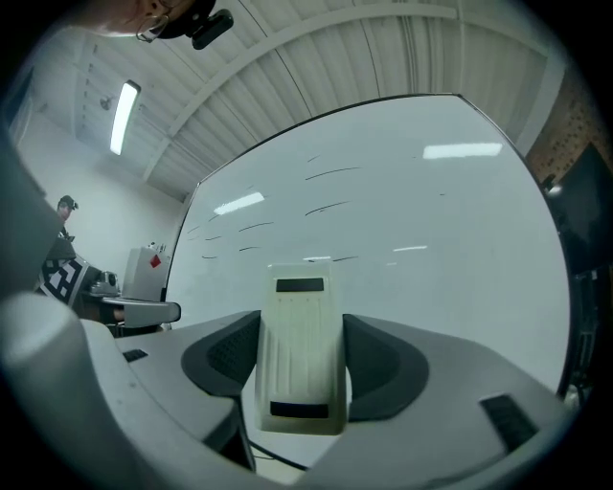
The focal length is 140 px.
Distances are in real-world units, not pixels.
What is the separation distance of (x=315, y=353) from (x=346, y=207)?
21.6 centimetres

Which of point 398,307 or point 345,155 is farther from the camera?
point 345,155

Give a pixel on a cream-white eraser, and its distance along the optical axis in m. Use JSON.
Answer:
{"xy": [301, 349], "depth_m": 0.073}

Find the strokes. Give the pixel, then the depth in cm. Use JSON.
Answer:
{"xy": [325, 208], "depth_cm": 25.4}

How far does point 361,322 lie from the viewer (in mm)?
72

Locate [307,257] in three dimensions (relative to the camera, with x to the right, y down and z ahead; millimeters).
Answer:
(1, 25, 237)

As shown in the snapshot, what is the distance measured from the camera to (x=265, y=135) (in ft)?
4.51

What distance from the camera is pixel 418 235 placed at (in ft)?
0.57

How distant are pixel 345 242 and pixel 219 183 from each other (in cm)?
55.3

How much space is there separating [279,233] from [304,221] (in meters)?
0.06

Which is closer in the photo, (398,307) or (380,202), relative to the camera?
(398,307)

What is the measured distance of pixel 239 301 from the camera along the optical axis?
267 millimetres

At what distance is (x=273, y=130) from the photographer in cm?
132.8

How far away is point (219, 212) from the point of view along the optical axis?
415mm

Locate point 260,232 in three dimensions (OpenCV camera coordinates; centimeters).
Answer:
(-10.2, -2.3, 30.4)

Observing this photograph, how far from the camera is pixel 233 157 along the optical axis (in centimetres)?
163.9

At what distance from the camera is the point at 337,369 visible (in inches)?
2.63

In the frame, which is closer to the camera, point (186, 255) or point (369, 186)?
point (369, 186)

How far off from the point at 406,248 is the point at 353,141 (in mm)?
263
